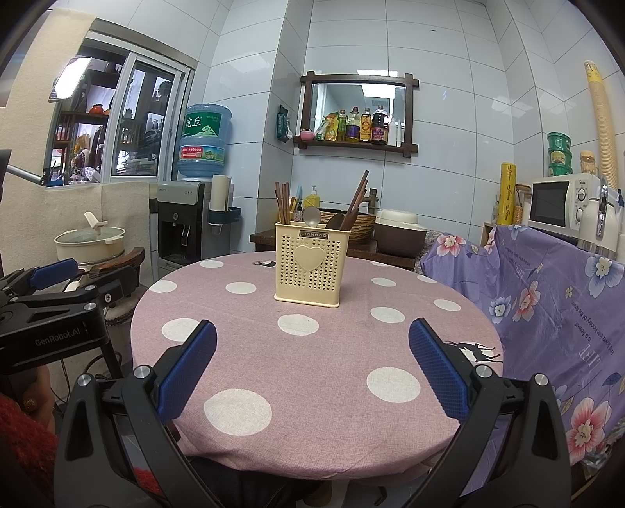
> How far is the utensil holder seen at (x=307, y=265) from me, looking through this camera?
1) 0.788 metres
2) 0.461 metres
2
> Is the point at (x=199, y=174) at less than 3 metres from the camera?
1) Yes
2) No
1
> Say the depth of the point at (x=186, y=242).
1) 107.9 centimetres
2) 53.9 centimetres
1
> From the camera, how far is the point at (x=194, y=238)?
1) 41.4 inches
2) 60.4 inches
1
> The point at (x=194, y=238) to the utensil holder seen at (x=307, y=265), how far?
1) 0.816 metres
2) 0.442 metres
1
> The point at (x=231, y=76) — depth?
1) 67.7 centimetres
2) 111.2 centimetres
2
